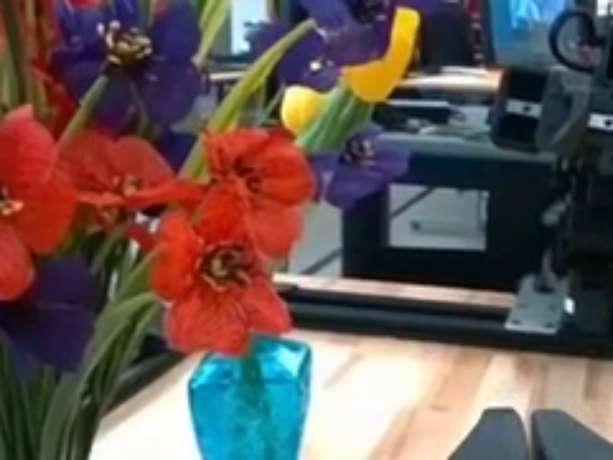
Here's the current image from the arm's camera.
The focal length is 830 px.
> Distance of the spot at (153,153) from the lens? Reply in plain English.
The scene depth at the spot at (153,153) is 210 millimeters.
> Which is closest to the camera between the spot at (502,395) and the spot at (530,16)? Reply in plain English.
Of the two, the spot at (502,395) and the spot at (530,16), the one nearest the camera is the spot at (502,395).
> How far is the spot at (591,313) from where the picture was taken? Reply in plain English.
Measured from the camera, the spot at (591,313) is 742 millimeters away.
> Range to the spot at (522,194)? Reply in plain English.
Relative to the camera, the spot at (522,194) sits at a depth of 1073 millimeters.
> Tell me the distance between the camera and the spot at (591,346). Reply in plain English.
The z-distance from the camera to the spot at (591,346) is 737 millimeters.
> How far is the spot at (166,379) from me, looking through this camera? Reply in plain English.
From the lens, the spot at (166,379) is about 725 millimeters away.
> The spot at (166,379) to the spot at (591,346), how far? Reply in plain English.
The Euclidean distance from the spot at (166,379) to the spot at (591,346) measures 383 millimeters.
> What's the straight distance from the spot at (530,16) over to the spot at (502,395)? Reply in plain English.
distance from the spot at (530,16) to the spot at (502,395) is roughly 683 millimeters
